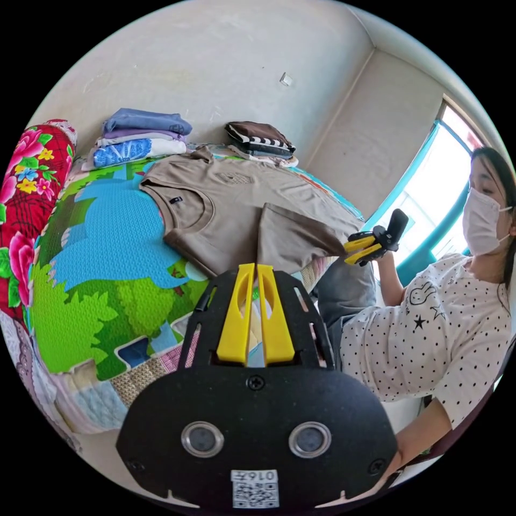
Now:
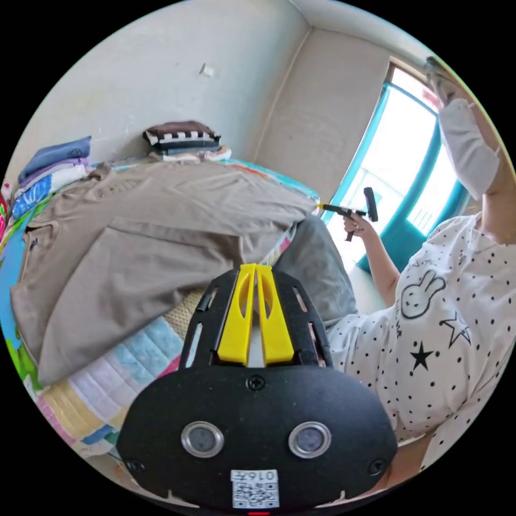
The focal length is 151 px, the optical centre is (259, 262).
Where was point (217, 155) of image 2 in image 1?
[288, 163]
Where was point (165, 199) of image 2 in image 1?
[278, 201]
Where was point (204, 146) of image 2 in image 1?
[281, 154]
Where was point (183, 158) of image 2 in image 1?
[264, 161]
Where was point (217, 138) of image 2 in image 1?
[292, 149]
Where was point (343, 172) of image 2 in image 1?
[385, 196]
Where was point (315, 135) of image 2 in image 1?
[367, 157]
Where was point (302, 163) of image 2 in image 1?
[350, 180]
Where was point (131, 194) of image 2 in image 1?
[249, 188]
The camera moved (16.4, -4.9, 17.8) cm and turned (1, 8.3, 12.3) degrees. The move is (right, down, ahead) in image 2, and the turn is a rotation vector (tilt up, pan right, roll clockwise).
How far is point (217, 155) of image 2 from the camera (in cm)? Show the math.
Match in image 1: (288, 163)
Lens distortion: too large to triangulate
Depth: about 74.8 cm
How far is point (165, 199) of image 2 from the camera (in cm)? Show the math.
Match in image 1: (278, 201)
Lens distortion: too large to triangulate
Depth: about 28.6 cm
